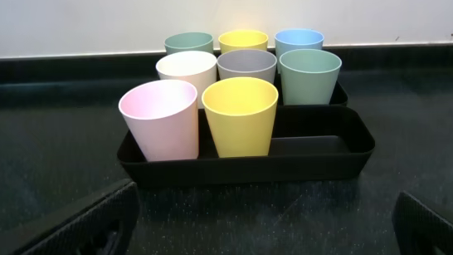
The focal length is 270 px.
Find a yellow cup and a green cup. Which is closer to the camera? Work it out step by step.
Yellow cup: at (240, 98), depth ≈ 30.5 cm
Green cup: at (299, 61), depth ≈ 38.3 cm
Comparison: 30.5 < 38.3
Closer: yellow cup
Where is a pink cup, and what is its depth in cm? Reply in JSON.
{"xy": [157, 106], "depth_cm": 30.2}
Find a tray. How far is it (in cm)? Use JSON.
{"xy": [321, 147], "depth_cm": 33.6}
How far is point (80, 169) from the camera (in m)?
0.32
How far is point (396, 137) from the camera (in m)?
0.35
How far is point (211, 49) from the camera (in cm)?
44.0
